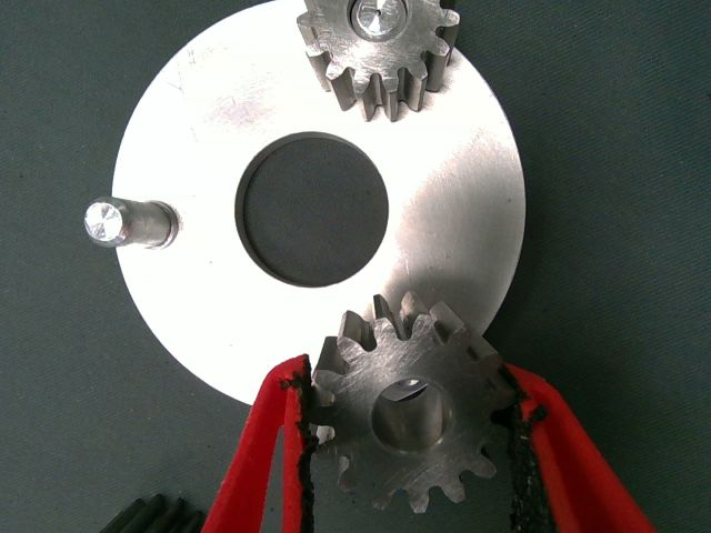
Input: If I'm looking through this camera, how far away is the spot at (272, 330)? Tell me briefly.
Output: The camera is 0.141 m from the spot at (272, 330).
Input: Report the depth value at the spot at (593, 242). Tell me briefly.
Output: Approximately 0.140 m.
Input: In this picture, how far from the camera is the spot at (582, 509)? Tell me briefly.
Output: I'd say 0.066 m.
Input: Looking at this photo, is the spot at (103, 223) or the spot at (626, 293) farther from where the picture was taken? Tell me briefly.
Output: I think the spot at (626, 293).
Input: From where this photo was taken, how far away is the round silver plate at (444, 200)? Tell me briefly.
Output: Maybe 0.136 m.
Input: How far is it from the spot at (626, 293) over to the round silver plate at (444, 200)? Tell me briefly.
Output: Looks like 0.067 m.
